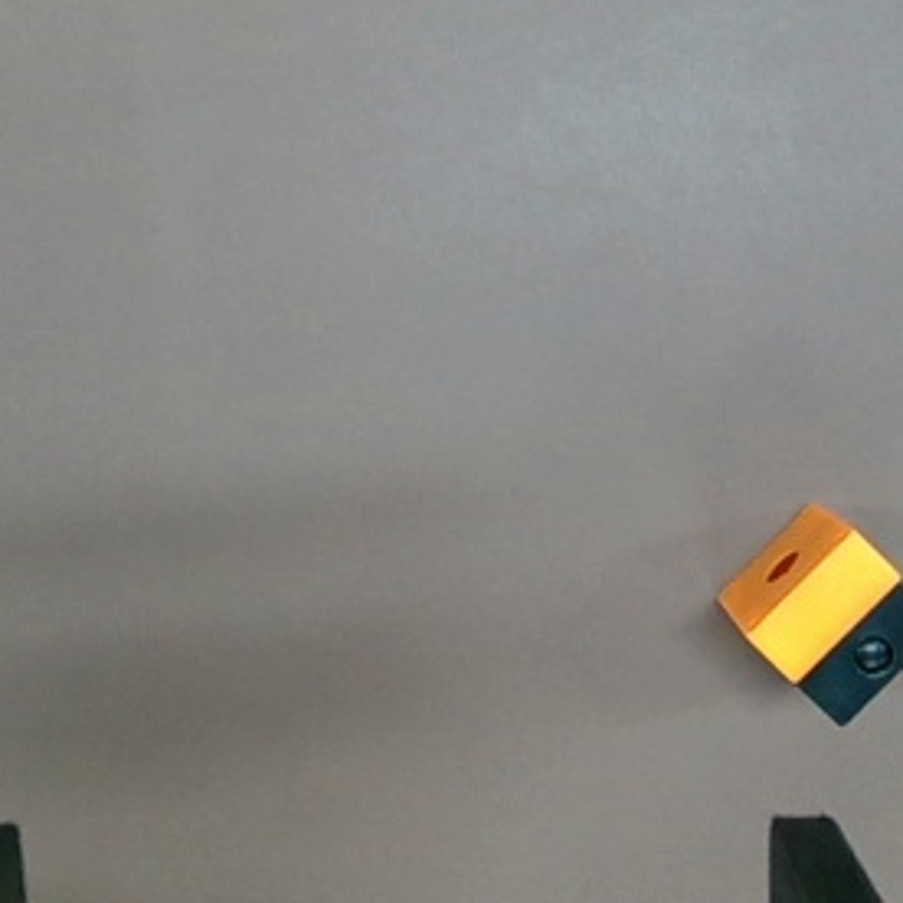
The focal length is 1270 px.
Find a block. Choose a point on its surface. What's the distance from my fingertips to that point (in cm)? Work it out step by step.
Where the fingertips would meet: at (398, 839), depth ≈ 16.4 cm
Block: at (819, 603), depth ≈ 58.8 cm
Forward = object depth − fingertip depth = 58.8 − 16.4 = 42.4 cm
Right of the fingertips ≈ 16.8 cm
Down from the fingertips ≈ 4.5 cm
Distance = √(forward² + right² + down²) = √(42.4² + 16.8² + 4.5²) = 45.8 cm
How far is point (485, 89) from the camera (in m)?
0.639
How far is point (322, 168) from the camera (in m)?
0.642
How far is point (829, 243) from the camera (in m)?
0.648
